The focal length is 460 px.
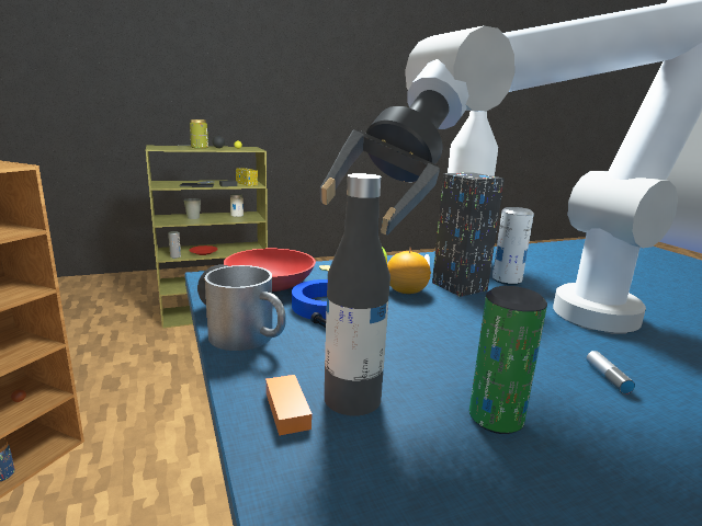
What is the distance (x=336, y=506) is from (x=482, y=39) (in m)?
0.500

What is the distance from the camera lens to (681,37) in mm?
590

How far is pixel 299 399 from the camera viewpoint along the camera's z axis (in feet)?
1.467

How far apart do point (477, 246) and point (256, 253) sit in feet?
1.264

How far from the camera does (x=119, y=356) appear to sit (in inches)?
84.50

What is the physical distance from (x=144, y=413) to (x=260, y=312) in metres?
1.471

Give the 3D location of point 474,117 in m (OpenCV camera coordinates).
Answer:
(0.227, -0.268, 0.848)

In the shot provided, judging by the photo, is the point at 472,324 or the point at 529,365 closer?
the point at 529,365

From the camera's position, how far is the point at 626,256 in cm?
64.5

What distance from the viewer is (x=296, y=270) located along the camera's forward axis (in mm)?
813

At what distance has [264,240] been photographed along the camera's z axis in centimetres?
253.1

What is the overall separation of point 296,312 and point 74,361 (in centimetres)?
188.3

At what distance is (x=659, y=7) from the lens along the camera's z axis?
23.22 inches

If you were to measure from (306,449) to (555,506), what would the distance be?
206 mm

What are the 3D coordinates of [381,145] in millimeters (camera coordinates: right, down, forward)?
(33, -128, 501)

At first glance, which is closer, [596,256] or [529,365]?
[529,365]

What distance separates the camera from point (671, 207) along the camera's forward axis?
62.7 centimetres

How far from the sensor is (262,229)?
256.5 cm

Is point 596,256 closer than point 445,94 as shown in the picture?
No

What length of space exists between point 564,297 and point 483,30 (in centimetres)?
39.8

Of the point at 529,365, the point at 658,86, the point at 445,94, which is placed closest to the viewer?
the point at 529,365

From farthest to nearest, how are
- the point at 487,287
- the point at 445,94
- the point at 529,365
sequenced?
the point at 487,287
the point at 445,94
the point at 529,365

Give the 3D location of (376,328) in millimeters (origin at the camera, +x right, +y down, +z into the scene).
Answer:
(24, 61, 431)
